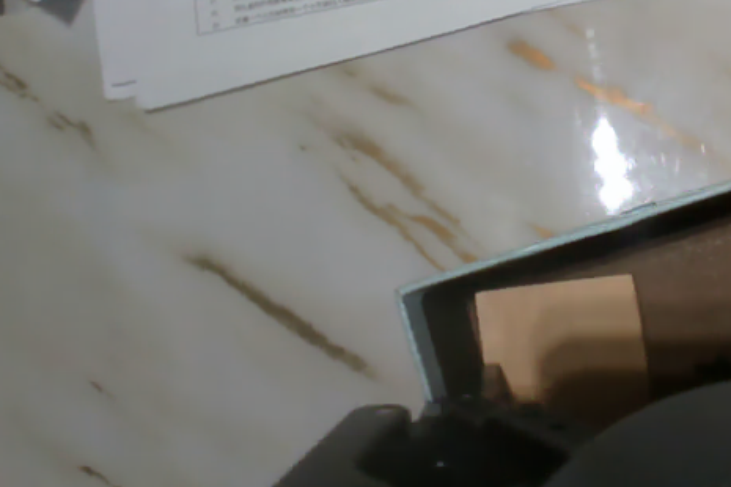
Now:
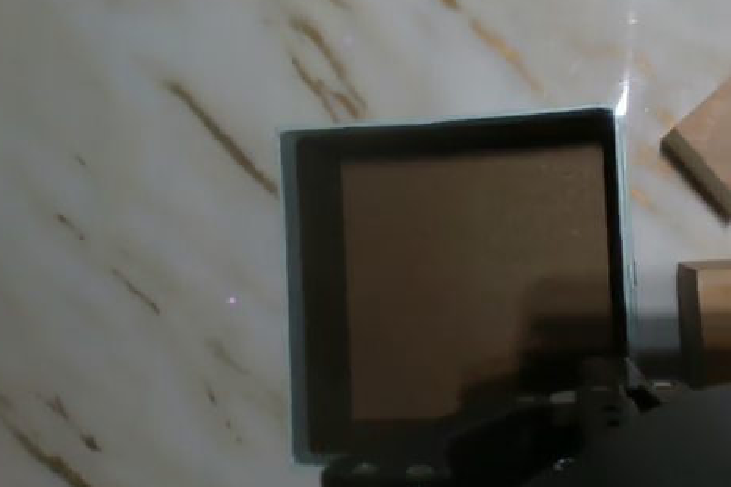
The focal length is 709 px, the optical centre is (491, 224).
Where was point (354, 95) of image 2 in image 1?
[440, 213]
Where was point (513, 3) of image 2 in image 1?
[625, 41]
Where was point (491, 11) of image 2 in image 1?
[598, 59]
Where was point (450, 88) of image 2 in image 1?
[567, 173]
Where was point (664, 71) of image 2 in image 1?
out of view
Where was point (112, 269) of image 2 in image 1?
out of view
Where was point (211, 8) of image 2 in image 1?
[227, 147]
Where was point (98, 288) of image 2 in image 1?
out of view
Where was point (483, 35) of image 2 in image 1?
[595, 92]
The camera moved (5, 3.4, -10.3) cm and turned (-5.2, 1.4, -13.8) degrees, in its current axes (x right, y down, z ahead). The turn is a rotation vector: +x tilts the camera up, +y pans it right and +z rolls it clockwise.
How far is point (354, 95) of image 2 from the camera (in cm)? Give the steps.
In image 1: (440, 213)
Lens distortion: small
Corrected for the turn = (440, 213) rotated by (5.2, -1.4, 13.8) degrees = (434, 135)
Parallax in x = 434 − 354 = 80 px
Pixels from centre = 434 − 491 = -57 px
Depth = (focal length × move right − pixels from centre × move ahead) ÷ parallax = (709 × 5 − (-57) × (-10.3)) ÷ 80 = (3545 − 587.1) ÷ 80 = 2957.9 ÷ 80 = 37.0 cm
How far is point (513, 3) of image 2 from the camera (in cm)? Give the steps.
In image 1: (625, 41)
Lens distortion: small
Corrected for the turn = (625, 41) rotated by (5.2, -1.4, 13.8) degrees = (659, 9)
Parallax in x = 659 − 513 = 146 px
Pixels from centre = 659 − 491 = 168 px
Depth = (focal length × move right − pixels from centre × move ahead) ÷ parallax = (709 × 5 − 168 × (-10.3)) ÷ 146 = (3545 − (-1730.4)) ÷ 146 = 5275.4 ÷ 146 = 36.1 cm
